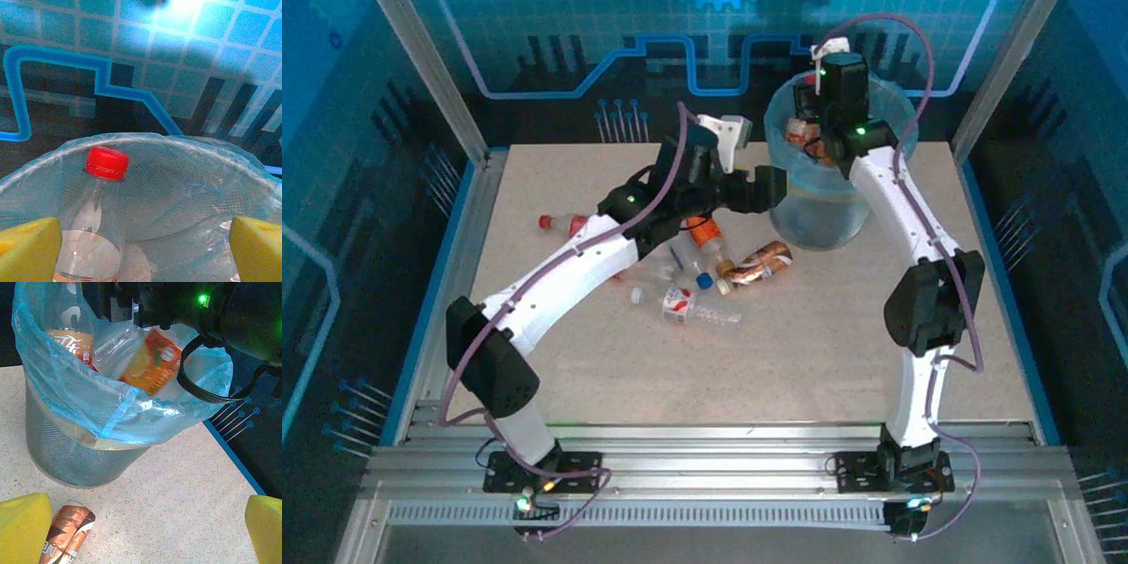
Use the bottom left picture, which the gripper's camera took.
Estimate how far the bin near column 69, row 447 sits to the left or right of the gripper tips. 4.1 inches left
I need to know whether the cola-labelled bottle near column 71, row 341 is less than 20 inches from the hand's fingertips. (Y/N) Y
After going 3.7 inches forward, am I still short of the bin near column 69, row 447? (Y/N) Y
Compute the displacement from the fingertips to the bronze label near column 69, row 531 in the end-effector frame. 4.3 inches left / 8.1 inches down / 5.6 inches forward
